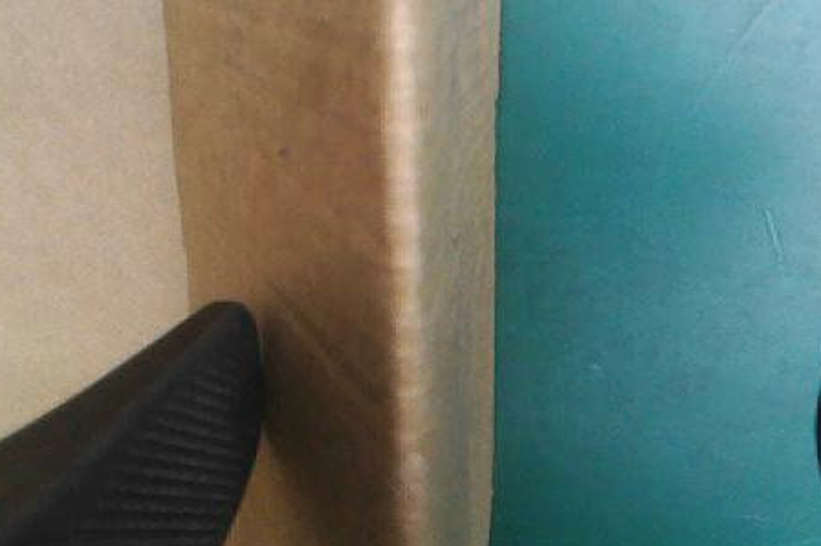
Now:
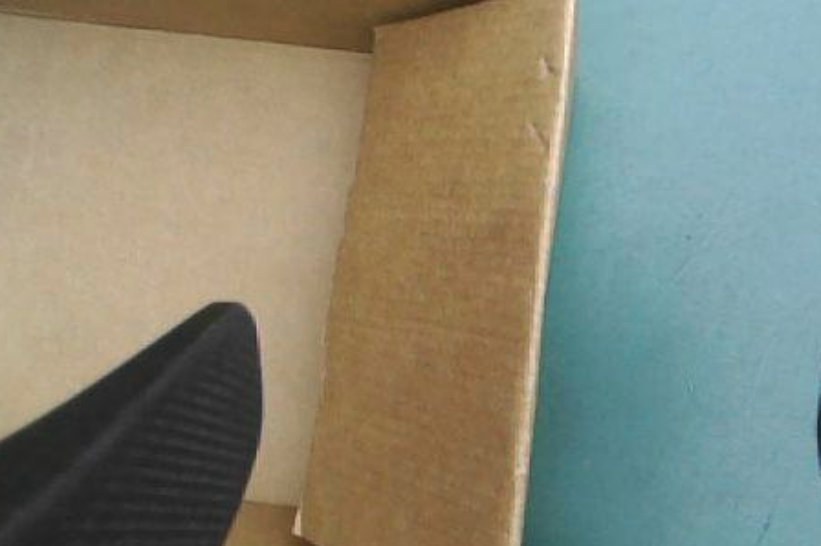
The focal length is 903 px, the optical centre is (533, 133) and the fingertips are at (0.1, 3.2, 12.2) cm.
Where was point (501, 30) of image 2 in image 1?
out of view
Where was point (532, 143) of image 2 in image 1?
out of view
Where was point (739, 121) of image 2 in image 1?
out of view
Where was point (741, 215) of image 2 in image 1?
out of view
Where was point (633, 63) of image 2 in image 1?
out of view
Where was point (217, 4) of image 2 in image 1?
out of view
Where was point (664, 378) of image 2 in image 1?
[725, 220]
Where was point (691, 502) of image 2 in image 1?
[775, 415]
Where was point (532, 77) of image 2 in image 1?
out of view
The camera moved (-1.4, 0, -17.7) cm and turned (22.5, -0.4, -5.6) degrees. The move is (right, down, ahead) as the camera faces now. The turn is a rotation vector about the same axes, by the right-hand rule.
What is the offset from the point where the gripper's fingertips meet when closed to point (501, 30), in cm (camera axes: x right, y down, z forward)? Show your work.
Match in image 1: out of view, so can't triangulate
Depth by eye ≈ 27.8 cm
Right of the camera = (x − centre x) × depth ÷ focal length = (501 − 533) × 27.8 ÷ 903 = -1.0 cm
Down from the camera = (y − centre y) × depth ÷ focal length = (30 − 133) × 27.8 ÷ 903 = -3.2 cm
Offset = (right, down, depth) − fingertips = (-1.0, -3.2, 27.8) − (0.1, 3.2, 12.2) = (-1.1, -6.4, 15.6) cm
Between the fingers? no
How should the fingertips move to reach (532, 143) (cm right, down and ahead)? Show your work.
Match in image 1: out of view, so can't triangulate
Depth by eye ≈ 25.6 cm
Right of the camera = (x − centre x) × depth ÷ focal length = (532 − 533) × 25.6 ÷ 903 = 0.0 cm
Down from the camera = (y − centre y) × depth ÷ focal length = (143 − 133) × 25.6 ÷ 903 = 0.3 cm
Offset = (right, down, depth) − fingertips = (0.0, 0.3, 25.6) − (0.1, 3.2, 12.2) = (-0.1, -2.9, 13.4) cm
Between the fingers? no
